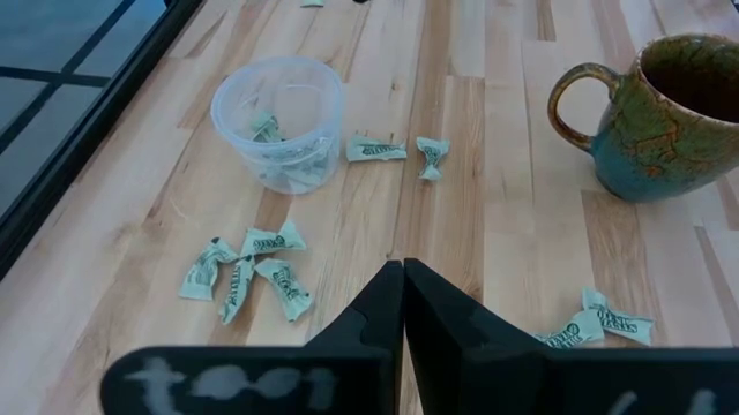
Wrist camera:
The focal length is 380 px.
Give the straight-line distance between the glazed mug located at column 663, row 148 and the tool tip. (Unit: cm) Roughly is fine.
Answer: Approx. 26 cm
